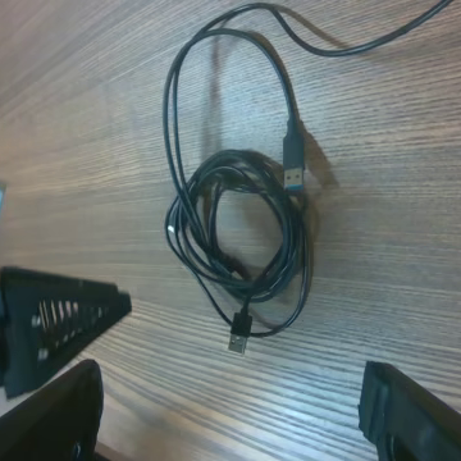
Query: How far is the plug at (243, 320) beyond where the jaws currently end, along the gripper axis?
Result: 20.3 centimeters.
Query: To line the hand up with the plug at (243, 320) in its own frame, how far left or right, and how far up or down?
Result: Right: 0.4 centimeters and down: 13.5 centimeters.
